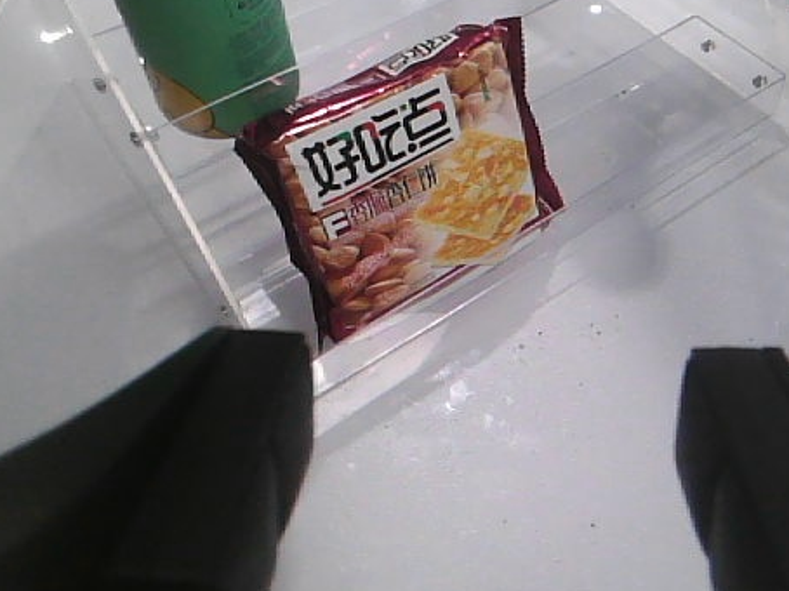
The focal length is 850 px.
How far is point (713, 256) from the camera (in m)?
0.473
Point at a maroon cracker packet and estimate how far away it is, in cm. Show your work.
Position in the image: (405, 178)
Edges: (286, 235), (532, 119)
Size in the image = √((532 − 286)² + (235 − 119)²) = 272 px
Real size ≈ 13.6 cm
Distance from the camera = focal length × real size / size in the image = 850 × 13.6 / 272 = 42.5 cm
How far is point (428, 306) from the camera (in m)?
0.448
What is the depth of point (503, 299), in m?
0.454
